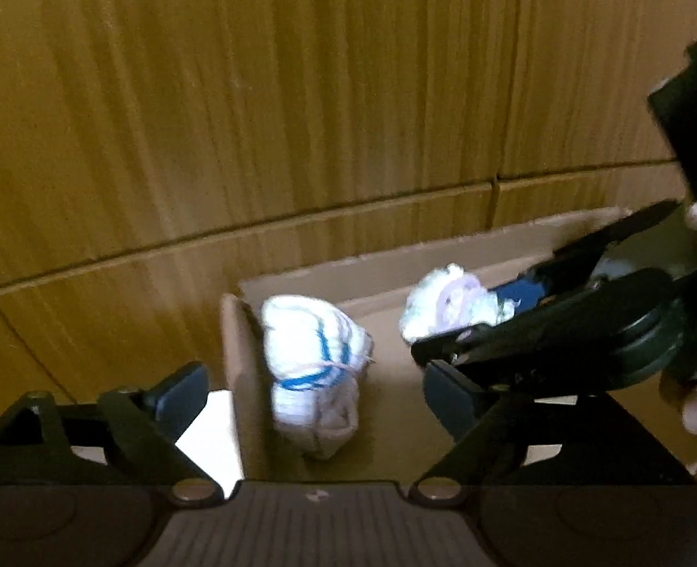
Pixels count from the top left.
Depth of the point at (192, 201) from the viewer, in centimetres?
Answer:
19.0
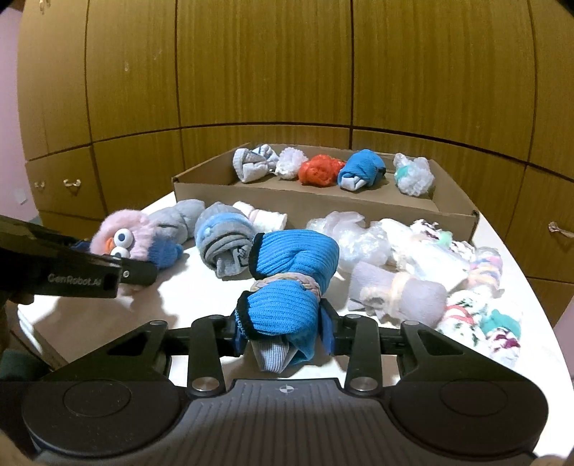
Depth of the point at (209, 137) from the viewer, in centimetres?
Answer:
44.8
